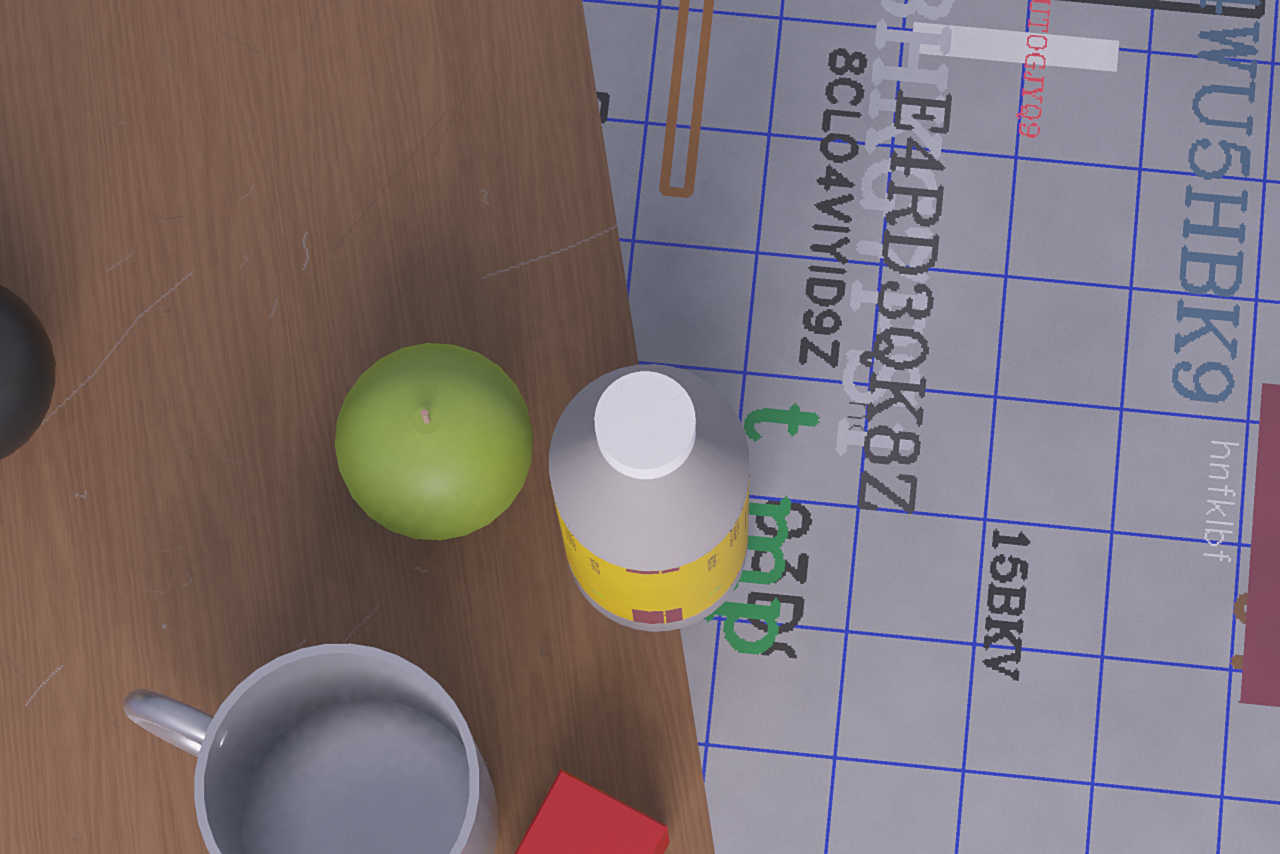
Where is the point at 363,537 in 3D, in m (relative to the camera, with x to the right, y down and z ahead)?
(-0.096, 0.038, 1.258)

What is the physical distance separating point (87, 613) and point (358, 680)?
112 mm

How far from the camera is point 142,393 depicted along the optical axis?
1272 millimetres

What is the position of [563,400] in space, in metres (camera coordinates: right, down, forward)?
(-0.027, -0.009, 1.267)

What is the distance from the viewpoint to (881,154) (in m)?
1.286

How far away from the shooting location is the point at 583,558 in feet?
3.835

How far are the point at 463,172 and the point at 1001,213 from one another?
0.625 feet

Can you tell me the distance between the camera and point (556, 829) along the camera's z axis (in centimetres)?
118.6

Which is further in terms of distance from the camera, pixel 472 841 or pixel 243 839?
pixel 243 839

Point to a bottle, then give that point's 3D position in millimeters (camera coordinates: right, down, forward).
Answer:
(652, 495), at (4, 21, 1103)

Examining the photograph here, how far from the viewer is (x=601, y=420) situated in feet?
3.547

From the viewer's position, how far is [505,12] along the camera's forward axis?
4.269 feet

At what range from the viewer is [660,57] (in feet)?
4.252

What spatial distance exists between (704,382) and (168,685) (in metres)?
0.236

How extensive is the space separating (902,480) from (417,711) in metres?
0.185

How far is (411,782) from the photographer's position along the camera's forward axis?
123.3 centimetres

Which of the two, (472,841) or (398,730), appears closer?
(472,841)

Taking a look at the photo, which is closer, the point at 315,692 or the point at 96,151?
the point at 315,692
